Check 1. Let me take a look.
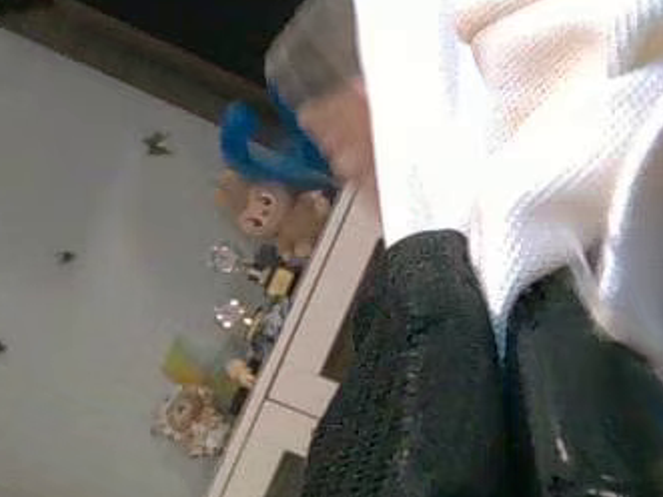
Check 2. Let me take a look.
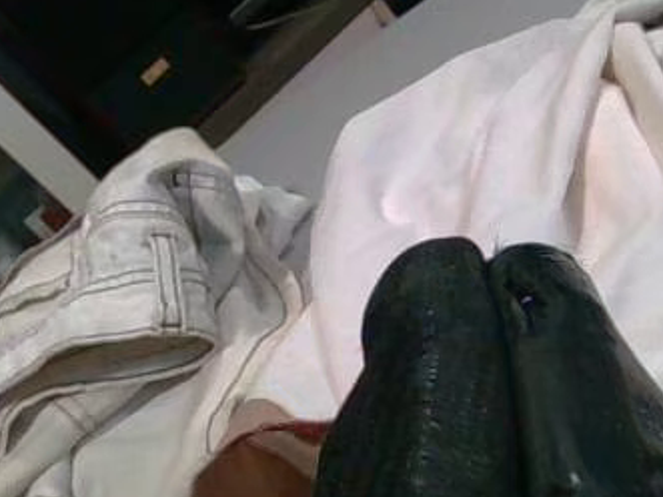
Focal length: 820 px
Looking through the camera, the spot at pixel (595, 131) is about 243 millimetres away.
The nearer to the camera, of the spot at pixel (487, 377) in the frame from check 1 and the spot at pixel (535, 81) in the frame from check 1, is the spot at pixel (487, 377) in the frame from check 1.
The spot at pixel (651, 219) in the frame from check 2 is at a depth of 211 millimetres.
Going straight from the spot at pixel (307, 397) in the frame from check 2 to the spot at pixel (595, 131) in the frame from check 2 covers 124 millimetres.
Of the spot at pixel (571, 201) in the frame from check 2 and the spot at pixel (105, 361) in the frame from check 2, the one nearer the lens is the spot at pixel (571, 201) in the frame from check 2.
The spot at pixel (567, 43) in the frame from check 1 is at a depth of 82 millimetres.
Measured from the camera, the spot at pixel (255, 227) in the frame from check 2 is 520 millimetres away.
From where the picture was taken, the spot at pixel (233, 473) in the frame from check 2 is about 239 millimetres away.
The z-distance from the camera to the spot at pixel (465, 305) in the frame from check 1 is 71 millimetres.
